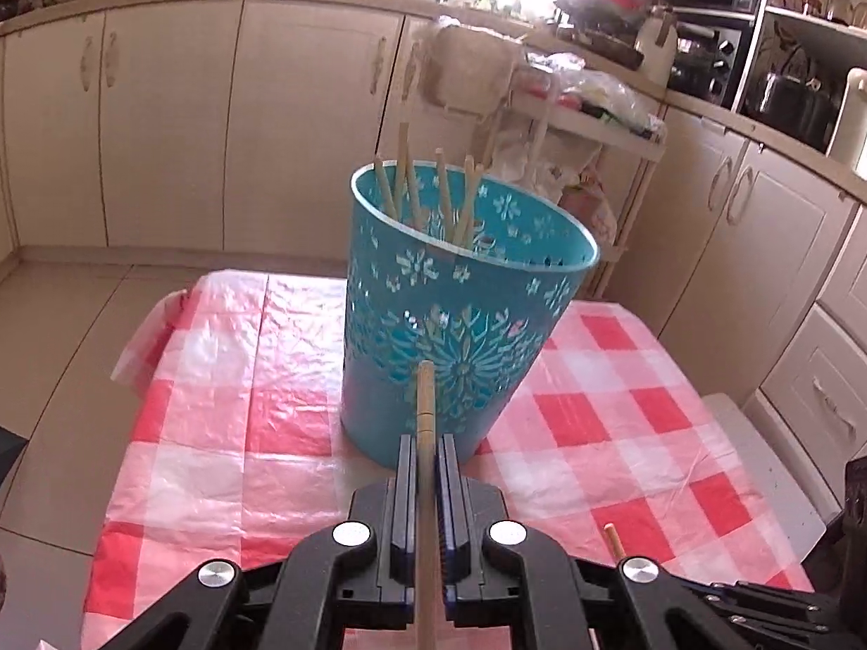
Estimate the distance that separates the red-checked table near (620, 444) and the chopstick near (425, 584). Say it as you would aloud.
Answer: Two hundred sixty-nine millimetres
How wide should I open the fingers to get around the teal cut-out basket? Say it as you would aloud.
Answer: One hundred six millimetres
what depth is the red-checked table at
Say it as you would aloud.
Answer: Three hundred twenty-one millimetres
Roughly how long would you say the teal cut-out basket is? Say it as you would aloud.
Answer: One hundred eighty-nine millimetres
